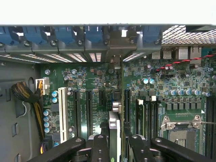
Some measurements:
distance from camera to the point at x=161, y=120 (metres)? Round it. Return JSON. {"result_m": 0.22}
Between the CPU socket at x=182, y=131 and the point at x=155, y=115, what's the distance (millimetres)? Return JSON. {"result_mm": 58}
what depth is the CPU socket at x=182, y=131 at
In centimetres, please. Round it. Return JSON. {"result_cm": 23}
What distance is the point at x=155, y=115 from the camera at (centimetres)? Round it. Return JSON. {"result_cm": 22}
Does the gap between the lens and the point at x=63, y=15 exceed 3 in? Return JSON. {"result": false}
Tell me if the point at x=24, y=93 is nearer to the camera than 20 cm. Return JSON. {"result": true}
